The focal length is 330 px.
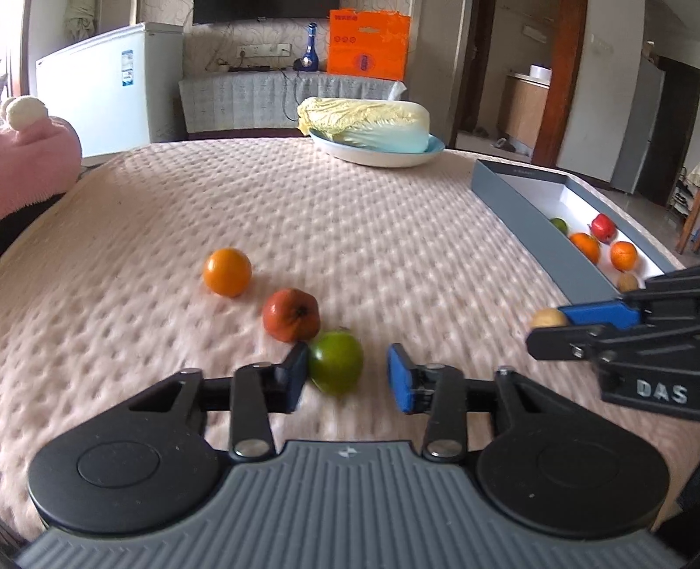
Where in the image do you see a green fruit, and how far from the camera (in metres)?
(336, 369), 0.144 metres

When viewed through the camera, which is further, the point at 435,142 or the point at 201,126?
the point at 201,126

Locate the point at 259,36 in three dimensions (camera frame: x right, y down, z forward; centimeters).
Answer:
(-56.4, -149.3, 159.6)

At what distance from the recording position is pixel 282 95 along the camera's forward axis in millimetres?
1506

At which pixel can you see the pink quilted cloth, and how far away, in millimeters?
(350, 219), 298 millimeters

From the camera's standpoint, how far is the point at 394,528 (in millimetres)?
41

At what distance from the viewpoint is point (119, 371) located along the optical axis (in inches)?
5.66

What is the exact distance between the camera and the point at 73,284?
0.19 m

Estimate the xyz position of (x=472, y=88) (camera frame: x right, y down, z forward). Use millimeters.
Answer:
(1309, -1970, 2876)

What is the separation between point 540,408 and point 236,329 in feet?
0.53

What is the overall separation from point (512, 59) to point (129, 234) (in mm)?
3860

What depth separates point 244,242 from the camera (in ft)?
0.84

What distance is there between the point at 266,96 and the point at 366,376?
5.654 feet

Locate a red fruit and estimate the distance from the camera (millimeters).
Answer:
[291, 314], 163 millimeters

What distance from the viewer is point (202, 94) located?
57.04 inches

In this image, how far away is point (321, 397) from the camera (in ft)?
0.50

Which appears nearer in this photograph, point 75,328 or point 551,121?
point 75,328

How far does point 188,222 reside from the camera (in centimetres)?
27.4

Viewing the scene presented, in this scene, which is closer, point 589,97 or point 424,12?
point 424,12

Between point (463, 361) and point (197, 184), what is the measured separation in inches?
12.92

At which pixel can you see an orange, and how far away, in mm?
[228,272], 191 mm
